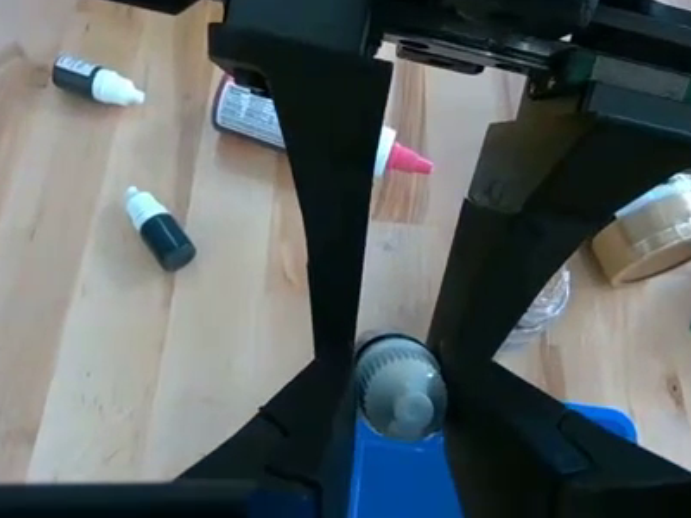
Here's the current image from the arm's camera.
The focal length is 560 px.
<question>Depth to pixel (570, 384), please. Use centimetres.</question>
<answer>Around 27.9 cm.</answer>
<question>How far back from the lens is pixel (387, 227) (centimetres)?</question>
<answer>30.8 cm or so.</answer>
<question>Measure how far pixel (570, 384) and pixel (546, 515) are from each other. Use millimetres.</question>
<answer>I'd say 240 mm.</answer>
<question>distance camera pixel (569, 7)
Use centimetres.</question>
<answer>Looks like 8.8 cm.</answer>
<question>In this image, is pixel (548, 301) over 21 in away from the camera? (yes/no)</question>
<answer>No.</answer>
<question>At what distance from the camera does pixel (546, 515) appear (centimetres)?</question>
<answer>Close to 6.0 cm.</answer>
